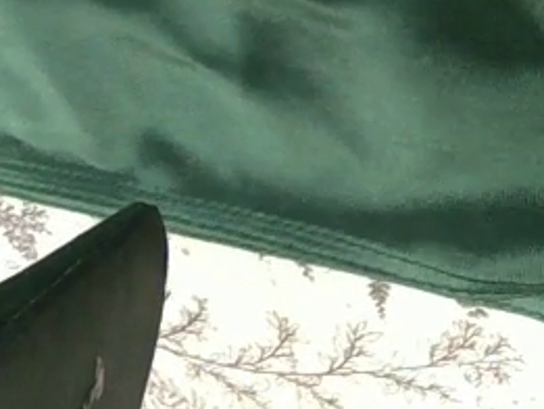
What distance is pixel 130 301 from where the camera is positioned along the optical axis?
0.133 meters

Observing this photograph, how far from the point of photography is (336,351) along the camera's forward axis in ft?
0.699

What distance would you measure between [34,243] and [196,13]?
10.5 centimetres

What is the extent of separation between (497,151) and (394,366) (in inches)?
2.70

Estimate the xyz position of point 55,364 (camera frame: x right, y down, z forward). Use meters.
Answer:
(-0.023, 0.017, 0.103)

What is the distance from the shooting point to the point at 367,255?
0.617 feet

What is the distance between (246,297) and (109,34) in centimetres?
7.0

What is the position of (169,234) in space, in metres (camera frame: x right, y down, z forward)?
(-0.024, 0.007, 0.221)

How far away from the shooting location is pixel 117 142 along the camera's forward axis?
0.686 ft

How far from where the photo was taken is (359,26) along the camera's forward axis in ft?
0.511

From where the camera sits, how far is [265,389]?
237mm

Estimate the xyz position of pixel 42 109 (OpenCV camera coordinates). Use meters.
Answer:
(-0.053, -0.023, 0.217)

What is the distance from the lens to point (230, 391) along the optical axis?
0.245m

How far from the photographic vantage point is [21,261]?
0.866ft

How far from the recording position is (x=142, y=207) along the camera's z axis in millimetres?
145

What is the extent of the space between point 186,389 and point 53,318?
0.516 feet

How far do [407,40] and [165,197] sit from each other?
7.8 cm
